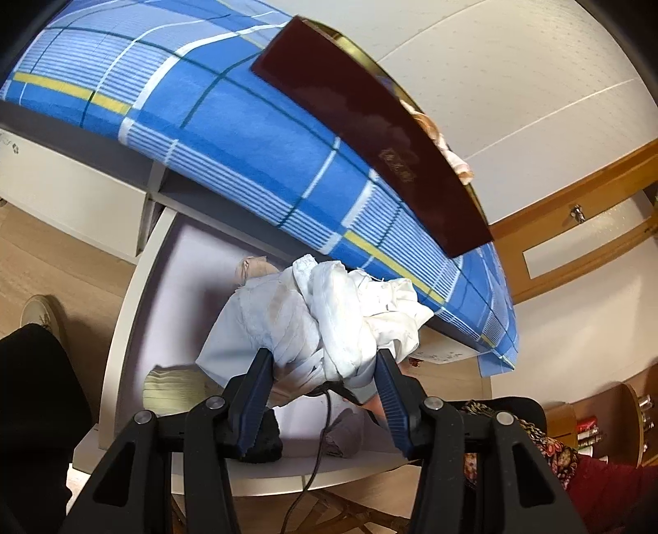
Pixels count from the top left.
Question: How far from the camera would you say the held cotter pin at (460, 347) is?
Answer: This image doesn't seem to have a held cotter pin in it.

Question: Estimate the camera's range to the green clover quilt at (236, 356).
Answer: The camera can't see the green clover quilt from here.

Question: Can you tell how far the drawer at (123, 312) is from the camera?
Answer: Looks like 189 mm.

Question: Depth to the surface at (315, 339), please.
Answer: It's roughly 100 mm from the lens.

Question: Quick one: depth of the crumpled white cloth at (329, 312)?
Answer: Roughly 99 mm.

